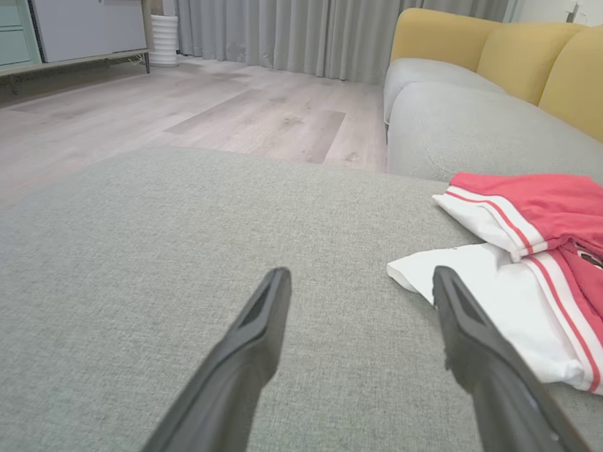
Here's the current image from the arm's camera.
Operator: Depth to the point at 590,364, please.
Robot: 16.8 centimetres
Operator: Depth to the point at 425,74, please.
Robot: 169.1 centimetres
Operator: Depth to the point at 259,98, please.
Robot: 244.1 centimetres
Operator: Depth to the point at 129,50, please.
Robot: 256.9 centimetres
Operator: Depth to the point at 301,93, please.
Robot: 272.1 centimetres
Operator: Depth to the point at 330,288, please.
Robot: 24.0 centimetres
